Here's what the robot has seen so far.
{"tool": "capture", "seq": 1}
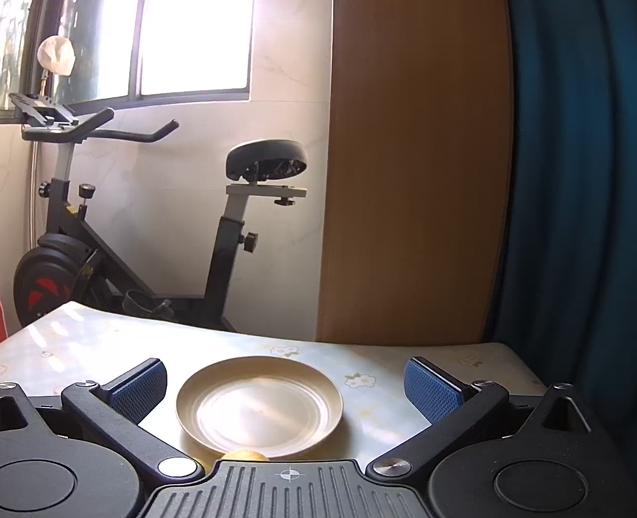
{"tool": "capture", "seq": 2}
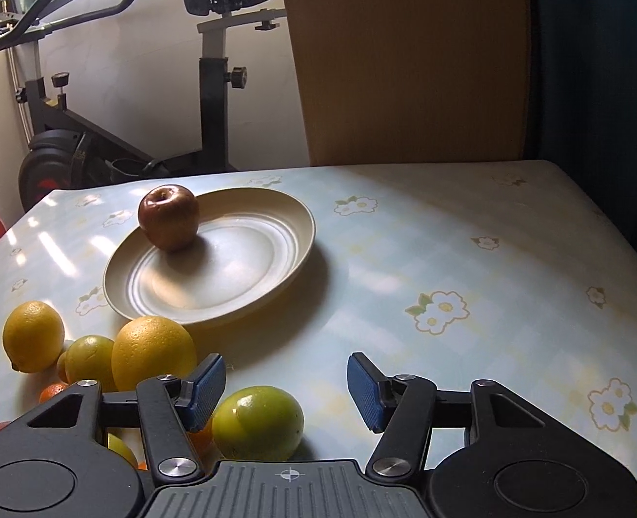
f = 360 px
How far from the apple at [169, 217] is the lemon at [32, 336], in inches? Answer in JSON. {"value_in": 6.4}
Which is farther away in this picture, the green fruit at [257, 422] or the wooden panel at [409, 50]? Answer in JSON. {"value": "wooden panel"}
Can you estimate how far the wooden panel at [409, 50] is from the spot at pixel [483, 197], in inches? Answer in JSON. {"value_in": 8.1}
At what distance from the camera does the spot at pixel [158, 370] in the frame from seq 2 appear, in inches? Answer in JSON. {"value_in": 7.4}
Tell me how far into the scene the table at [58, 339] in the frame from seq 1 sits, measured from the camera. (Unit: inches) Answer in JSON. {"value_in": 20.2}
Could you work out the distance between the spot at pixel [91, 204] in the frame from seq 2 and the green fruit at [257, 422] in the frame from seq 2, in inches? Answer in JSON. {"value_in": 19.7}
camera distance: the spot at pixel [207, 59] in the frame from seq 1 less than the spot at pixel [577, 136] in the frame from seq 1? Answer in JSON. {"value": false}
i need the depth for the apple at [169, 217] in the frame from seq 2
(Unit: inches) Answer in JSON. {"value_in": 12.4}
